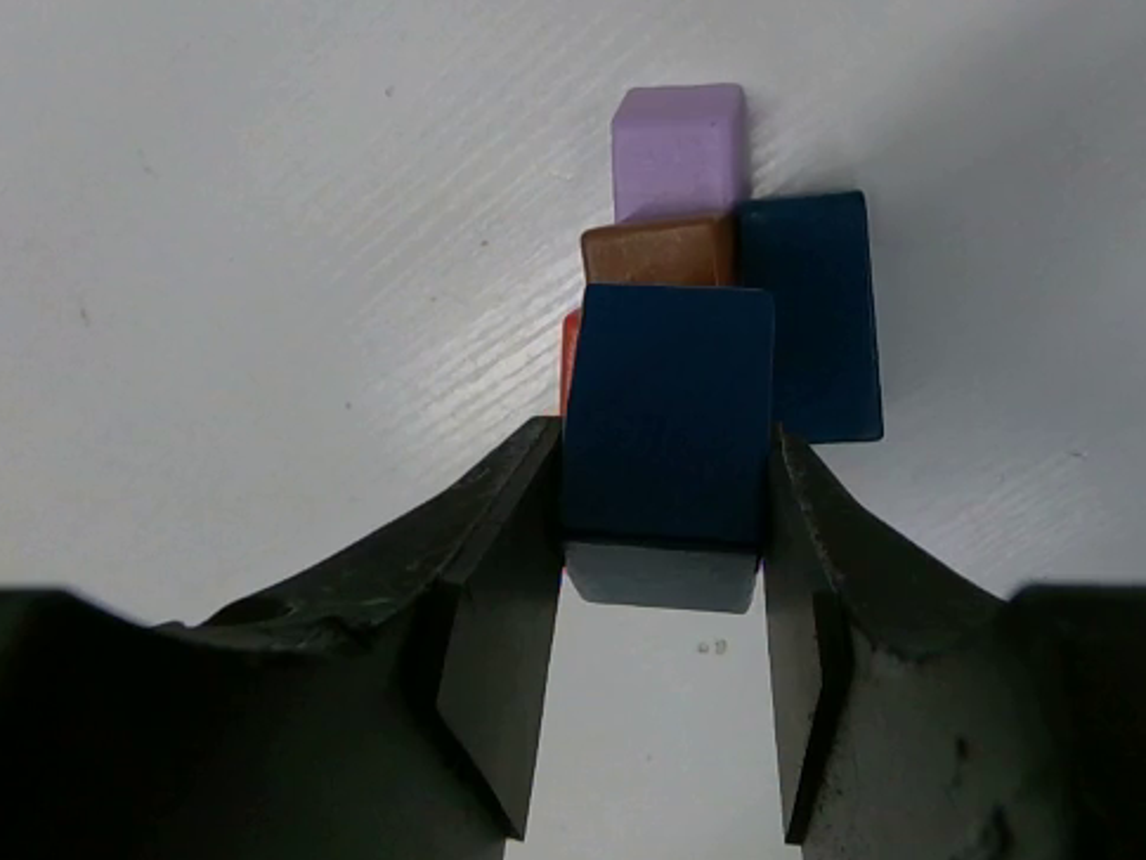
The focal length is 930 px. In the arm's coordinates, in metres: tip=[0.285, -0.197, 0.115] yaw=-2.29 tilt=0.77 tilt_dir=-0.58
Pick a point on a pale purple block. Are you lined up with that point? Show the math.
Pale purple block: at (676, 133)
Where the gripper would land if it went straight down: (661, 445)
Offset right in the picture ≈ -0.010 m
Offset up in the picture ≈ 0.057 m
Picture right, in the arm's axes = (cos(yaw), sin(yaw)) = (cos(-2.29), sin(-2.29)) = (-0.659, -0.752)
Picture up, in the arm's axes = (-sin(yaw), cos(yaw)) = (0.752, -0.659)
Move = offset right × picture right + offset up × picture up = -0.010 × (-0.659, -0.752) + 0.057 × (0.752, -0.659) = (0.049, -0.030) m
New position = tip + move = (0.285, -0.197) + (0.049, -0.030) = (0.334, -0.227) m
Distance to move = √(0.049² + (-0.030)²) = 0.057 m
Lined up (within 0.02 m)? 0.057 ≥ 0.02, so no
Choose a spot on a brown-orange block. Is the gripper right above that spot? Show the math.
Brown-orange block: at (665, 251)
Where the gripper would land if it went straight down: (661, 445)
Offset right in the picture ≈ -0.007 m
Offset up in the picture ≈ 0.030 m
Picture right, in the arm's axes = (cos(yaw), sin(yaw)) = (cos(-2.29), sin(-2.29)) = (-0.659, -0.752)
Picture up, in the arm's axes = (-sin(yaw), cos(yaw)) = (0.752, -0.659)
Move = offset right × picture right + offset up × picture up = -0.007 × (-0.659, -0.752) + 0.030 × (0.752, -0.659) = (0.027, -0.015) m
New position = tip + move = (0.285, -0.197) + (0.027, -0.015) = (0.312, -0.212) m
Distance to move = √(0.027² + (-0.015)²) = 0.031 m
Lined up (within 0.02 m)? 0.031 ≥ 0.02, so no
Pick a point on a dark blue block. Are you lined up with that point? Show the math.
Dark blue block: at (669, 402)
Where the gripper would land if it went straight down: (661, 445)
Offset right in the picture ≈ 0.004 m
Offset up in the picture ≈ 0.010 m
Picture right, in the arm's axes = (cos(yaw), sin(yaw)) = (cos(-2.29), sin(-2.29)) = (-0.659, -0.752)
Picture up, in the arm's axes = (-sin(yaw), cos(yaw)) = (0.752, -0.659)
Move = offset right × picture right + offset up × picture up = 0.004 × (-0.659, -0.752) + 0.010 × (0.752, -0.659) = (0.005, -0.010) m
New position = tip + move = (0.285, -0.197) + (0.005, -0.010) = (0.290, -0.207) m
Distance to move = √(0.005² + (-0.010)²) = 0.011 m
Lined up (within 0.02 m)? 0.011 < 0.02, so yes
